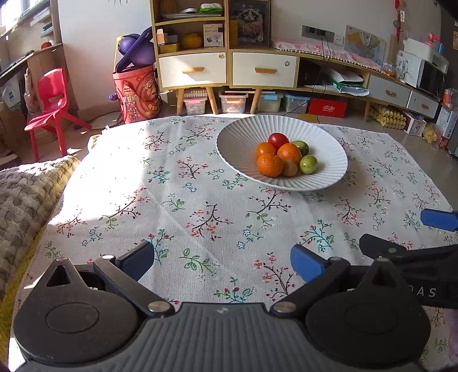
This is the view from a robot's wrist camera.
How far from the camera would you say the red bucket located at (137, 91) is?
40.3 in

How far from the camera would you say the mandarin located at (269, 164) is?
10.6 in

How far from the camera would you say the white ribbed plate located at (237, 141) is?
13.4 in

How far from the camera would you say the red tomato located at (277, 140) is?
12.8 in

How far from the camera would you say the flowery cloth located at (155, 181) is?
12.1 in

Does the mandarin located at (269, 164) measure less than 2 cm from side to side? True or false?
false

